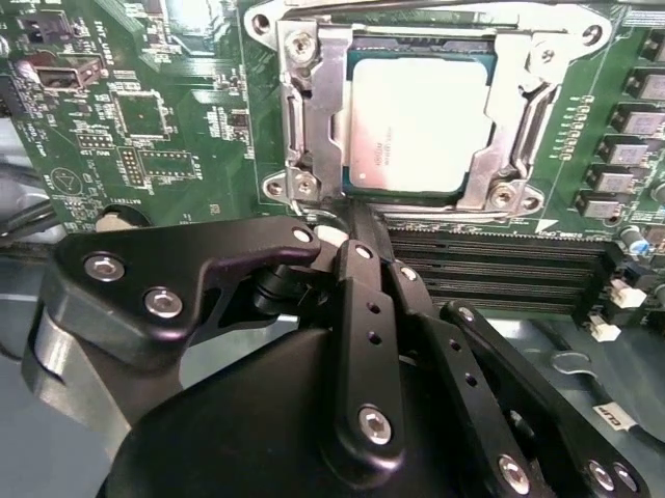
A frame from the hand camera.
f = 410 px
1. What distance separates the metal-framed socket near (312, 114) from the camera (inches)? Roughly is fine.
Looks like 5 in.
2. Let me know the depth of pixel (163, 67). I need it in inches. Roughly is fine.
Around 5 in.
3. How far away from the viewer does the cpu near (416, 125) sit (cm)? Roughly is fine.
Estimated at 13 cm.
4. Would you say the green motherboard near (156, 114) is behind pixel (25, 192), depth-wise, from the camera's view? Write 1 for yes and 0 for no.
0
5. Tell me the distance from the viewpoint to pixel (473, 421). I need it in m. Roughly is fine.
The depth is 0.07 m.
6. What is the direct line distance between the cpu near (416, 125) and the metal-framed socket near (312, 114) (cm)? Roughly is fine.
3 cm or so.
